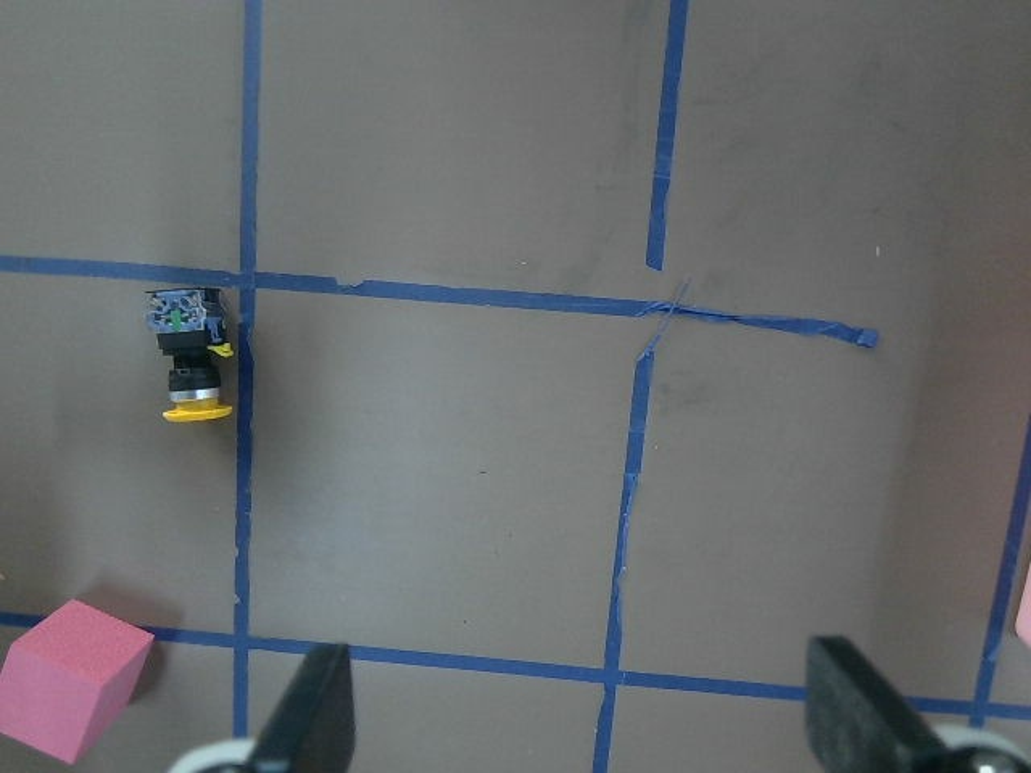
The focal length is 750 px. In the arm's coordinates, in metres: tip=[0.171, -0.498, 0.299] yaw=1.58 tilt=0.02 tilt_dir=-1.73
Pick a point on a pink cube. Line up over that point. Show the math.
Pink cube: pixel (70, 675)
Going straight down, the gripper lands at: (553, 434)
Gap right in the picture ~ -0.286 m
Gap up in the picture ~ -0.129 m
Picture right, in the arm's axes = (cos(yaw), sin(yaw)) = (cos(1.58), sin(1.58)) = (-0.009, 1.000)
Picture up, in the arm's axes = (-sin(yaw), cos(yaw)) = (-1.000, -0.009)
Move = gap right * picture right + gap up * picture up = -0.286 * (-0.009, 1.000) + (-0.129) * (-1.000, -0.009) = (0.132, -0.285) m
Goal = tip + move = (0.171, -0.498) + (0.132, -0.285) = (0.303, -0.783) m
Length of the move = sqrt(0.132**2 + (-0.285)**2) = 0.314 m
Lined up before the move (within 0.02 m)? 0.314 >= 0.02, so no
